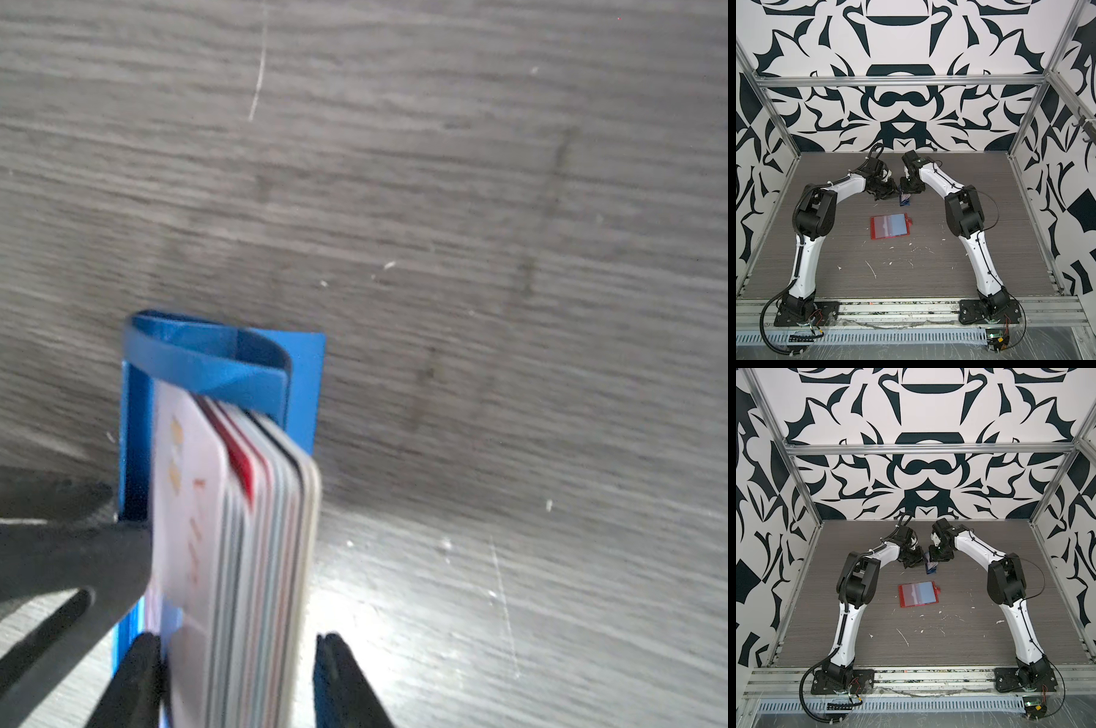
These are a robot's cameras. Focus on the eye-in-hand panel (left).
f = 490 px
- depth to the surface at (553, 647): 0.125 m
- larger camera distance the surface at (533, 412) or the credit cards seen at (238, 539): the surface at (533, 412)
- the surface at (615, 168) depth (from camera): 0.107 m
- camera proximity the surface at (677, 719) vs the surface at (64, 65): the surface at (64, 65)
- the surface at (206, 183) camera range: 0.108 m
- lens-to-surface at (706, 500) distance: 0.118 m
